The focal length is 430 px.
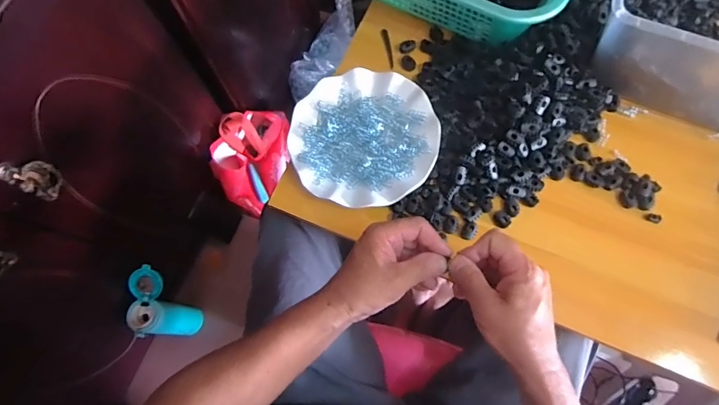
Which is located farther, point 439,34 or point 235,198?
point 235,198

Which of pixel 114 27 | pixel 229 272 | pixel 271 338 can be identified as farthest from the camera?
pixel 229 272

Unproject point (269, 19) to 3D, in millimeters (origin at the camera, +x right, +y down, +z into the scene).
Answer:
(-187, -380, 902)

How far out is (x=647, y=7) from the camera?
0.539m

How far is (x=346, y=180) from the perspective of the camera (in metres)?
0.528

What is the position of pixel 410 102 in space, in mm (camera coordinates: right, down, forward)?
(66, -128, 557)

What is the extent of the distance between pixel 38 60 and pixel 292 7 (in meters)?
0.580

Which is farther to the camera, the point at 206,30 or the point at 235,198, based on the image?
the point at 235,198

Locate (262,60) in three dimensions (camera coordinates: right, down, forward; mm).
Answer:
(-209, -305, 932)

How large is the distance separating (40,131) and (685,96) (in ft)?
2.585

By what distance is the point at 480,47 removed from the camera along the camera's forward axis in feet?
1.911

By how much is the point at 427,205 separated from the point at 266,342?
0.785 feet

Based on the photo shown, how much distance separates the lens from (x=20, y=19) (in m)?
0.435

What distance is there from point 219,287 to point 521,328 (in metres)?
0.776

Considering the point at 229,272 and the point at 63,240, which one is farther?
the point at 229,272

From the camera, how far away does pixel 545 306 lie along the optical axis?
0.373 m

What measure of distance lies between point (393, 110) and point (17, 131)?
436mm

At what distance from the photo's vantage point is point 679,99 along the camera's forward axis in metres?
0.542

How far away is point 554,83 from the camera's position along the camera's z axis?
1.739ft

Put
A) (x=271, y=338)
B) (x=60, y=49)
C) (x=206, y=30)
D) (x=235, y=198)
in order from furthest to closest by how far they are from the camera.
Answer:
(x=235, y=198), (x=206, y=30), (x=60, y=49), (x=271, y=338)

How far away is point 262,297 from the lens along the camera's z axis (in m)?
0.571

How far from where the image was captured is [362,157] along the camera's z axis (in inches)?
21.10

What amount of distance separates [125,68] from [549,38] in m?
0.565
